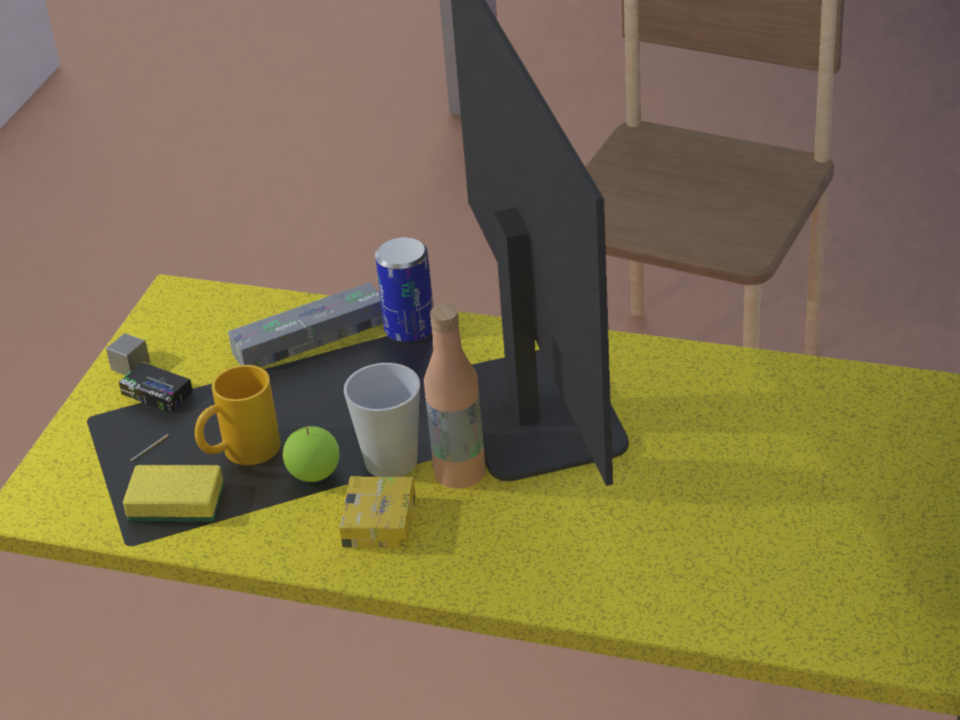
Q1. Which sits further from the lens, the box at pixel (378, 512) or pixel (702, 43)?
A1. pixel (702, 43)

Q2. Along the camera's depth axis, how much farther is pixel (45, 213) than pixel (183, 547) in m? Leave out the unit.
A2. 2.28

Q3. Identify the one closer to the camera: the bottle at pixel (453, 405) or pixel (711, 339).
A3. bottle at pixel (453, 405)

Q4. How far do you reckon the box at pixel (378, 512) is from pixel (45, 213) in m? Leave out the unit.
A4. 2.53

